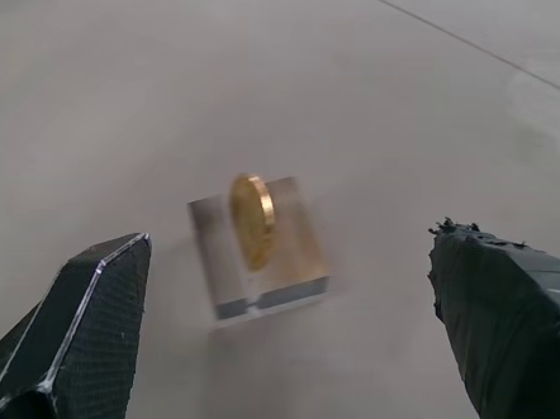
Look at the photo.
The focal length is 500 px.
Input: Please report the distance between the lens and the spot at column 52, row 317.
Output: Maybe 65 mm.
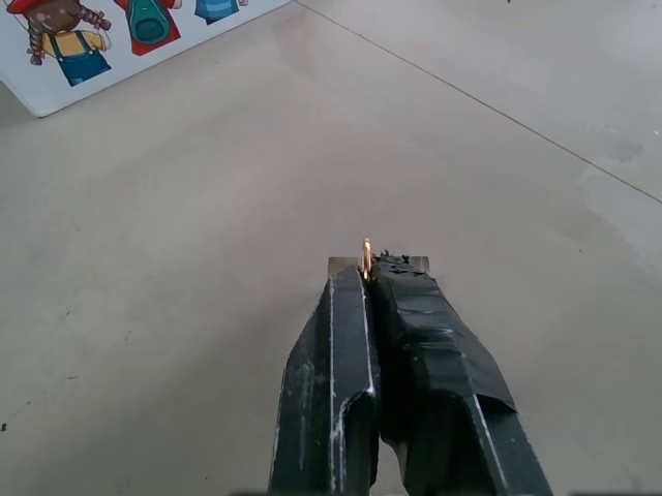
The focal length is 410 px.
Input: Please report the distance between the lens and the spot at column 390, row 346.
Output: Maybe 66 mm.
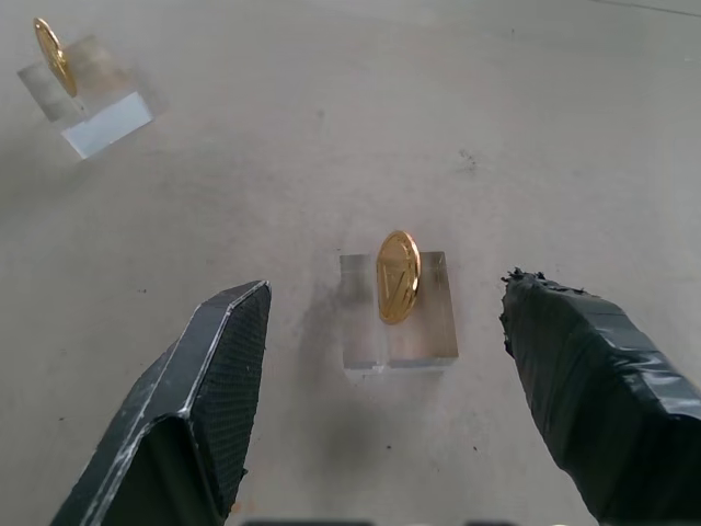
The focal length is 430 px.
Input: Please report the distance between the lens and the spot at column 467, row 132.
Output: Maybe 167 mm.
